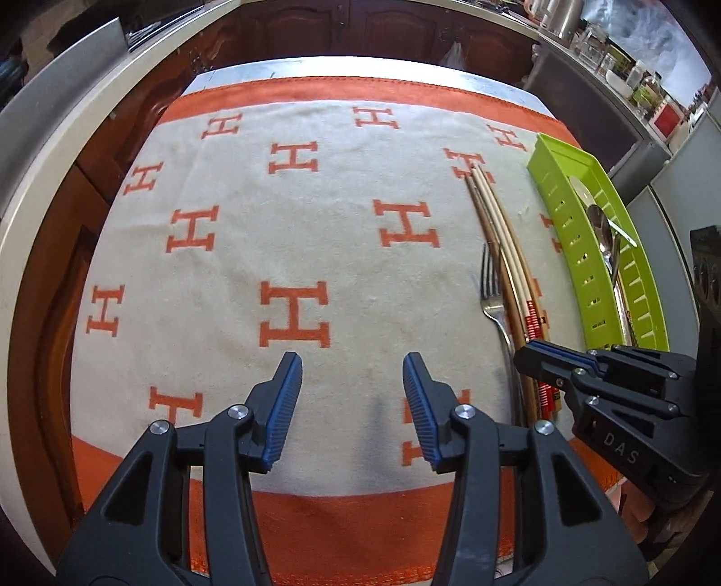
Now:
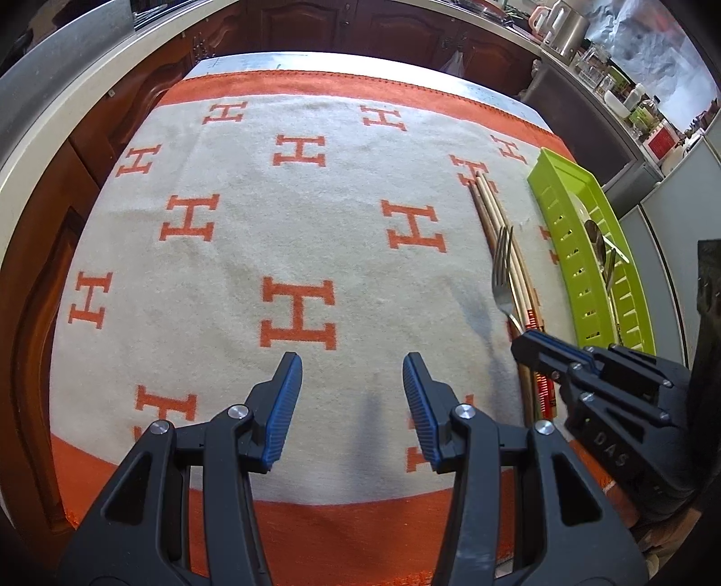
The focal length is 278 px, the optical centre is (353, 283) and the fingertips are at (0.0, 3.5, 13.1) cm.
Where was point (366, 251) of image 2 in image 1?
[358, 251]
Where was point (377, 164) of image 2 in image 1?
[369, 164]
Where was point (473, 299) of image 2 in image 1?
[468, 292]
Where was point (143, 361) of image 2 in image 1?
[154, 364]
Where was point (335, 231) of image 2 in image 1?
[328, 233]
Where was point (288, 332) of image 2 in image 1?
[284, 332]
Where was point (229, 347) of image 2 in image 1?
[231, 348]
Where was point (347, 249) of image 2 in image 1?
[339, 250]
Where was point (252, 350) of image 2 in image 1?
[251, 351]
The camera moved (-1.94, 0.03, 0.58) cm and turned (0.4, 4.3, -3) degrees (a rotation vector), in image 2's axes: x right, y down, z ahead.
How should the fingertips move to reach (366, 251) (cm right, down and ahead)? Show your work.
Same point in image 1: (358, 251)
Lens distortion: small
With the camera's turn undone = (358, 251) rotated by (-0.4, -4.3, 3) degrees = (339, 253)
Parallax in x = 339 - 366 = -27 px
Pixels from centre = 339 - 353 = -14 px
Depth = (focal length · move right - pixels from centre · move ahead) / parallax = (278 · (-1.94) - (-14) · 0.58) / (-27) = (-539.32 - (-8.12)) / (-27) = -531.2 / (-27) = 19.7 cm
Right of the camera = (x - centre x) · depth / focal length = (366 - 353) · 19.7 / 278 = 0.9 cm
Down from the camera = (y - centre y) · depth / focal length = (251 - 283) · 19.7 / 278 = -2.3 cm
From the fingertips = (right, down, depth) - fingertips = (0.9, -2.3, 19.7) - (0.0, 3.5, 13.1) = (0.9, -5.8, 6.6) cm
Is that point where the fingertips would close? no
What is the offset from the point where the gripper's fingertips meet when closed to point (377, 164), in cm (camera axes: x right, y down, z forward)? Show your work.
Same point in image 1: (369, 164)
Lens distortion: small
With the camera's turn undone = (369, 164) rotated by (-0.4, -4.3, 3) degrees = (354, 167)
Parallax in x = 354 - 377 = -23 px
Pixels from centre = 354 - 353 = 1 px
Depth = (focal length · move right - pixels from centre · move ahead) / parallax = (278 · (-1.94) - 1 · 0.58) / (-23) = (-539.32 - 0.58) / (-23) = -539.9 / (-23) = 23.5 cm
Right of the camera ≈ 2.2 cm
Down from the camera ≈ -10.8 cm
From the fingertips = (right, down, depth) - fingertips = (2.2, -10.8, 23.5) - (0.0, 3.5, 13.1) = (2.2, -14.3, 10.4) cm
Is that point where the fingertips would close? no
